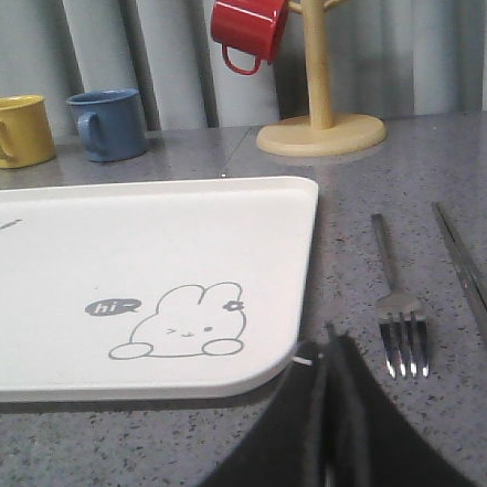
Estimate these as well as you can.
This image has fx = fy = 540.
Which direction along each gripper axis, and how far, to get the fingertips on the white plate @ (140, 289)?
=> 0.111 m left, 0.077 m down and 0.197 m forward
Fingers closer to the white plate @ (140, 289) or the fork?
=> fork
